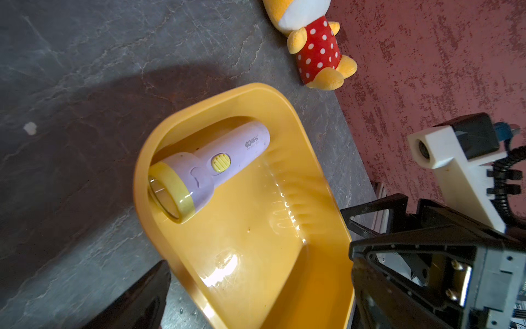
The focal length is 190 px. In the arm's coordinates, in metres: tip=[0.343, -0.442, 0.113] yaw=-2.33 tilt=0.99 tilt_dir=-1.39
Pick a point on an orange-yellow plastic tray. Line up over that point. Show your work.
Orange-yellow plastic tray: at (256, 256)
Spot straight below the gripper: (190, 247)
Error right in the picture ≈ 0.076 m
Error up in the picture ≈ -0.016 m
Picture right, in the arm's axes = (cos(yaw), sin(yaw)) = (cos(-2.33), sin(-2.33)) = (-0.688, -0.725)
Picture up, in the arm's axes = (-sin(yaw), cos(yaw)) = (0.725, -0.688)
Move = error right × picture right + error up × picture up = 0.076 × (-0.688, -0.725) + (-0.016) × (0.725, -0.688) = (-0.064, -0.044) m
New position = tip + move = (0.343, -0.442) + (-0.064, -0.044) = (0.279, -0.486) m
Length of the move = √((-0.064)² + (-0.044)²) = 0.078 m
Lined up before moving (within 0.02 m)? 0.078 ≥ 0.02, so no
